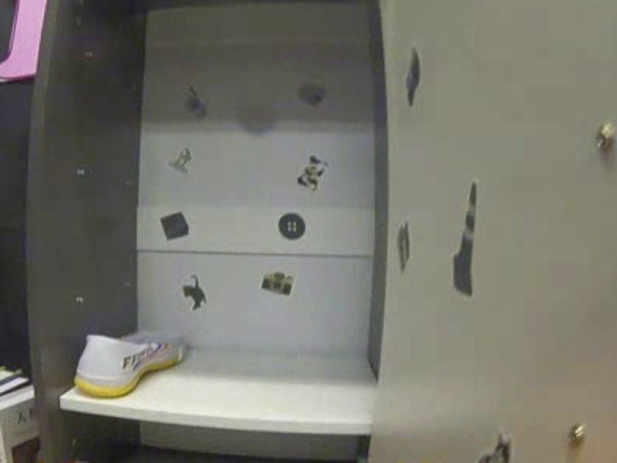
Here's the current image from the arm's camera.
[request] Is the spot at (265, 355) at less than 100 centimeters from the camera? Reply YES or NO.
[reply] YES
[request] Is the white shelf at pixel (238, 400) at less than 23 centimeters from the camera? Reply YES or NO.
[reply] NO
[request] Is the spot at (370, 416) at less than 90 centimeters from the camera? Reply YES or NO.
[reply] YES
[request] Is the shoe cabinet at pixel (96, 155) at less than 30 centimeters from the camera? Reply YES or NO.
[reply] NO
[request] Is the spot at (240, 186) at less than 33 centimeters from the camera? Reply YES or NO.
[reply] NO
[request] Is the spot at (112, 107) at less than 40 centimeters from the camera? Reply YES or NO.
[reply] NO
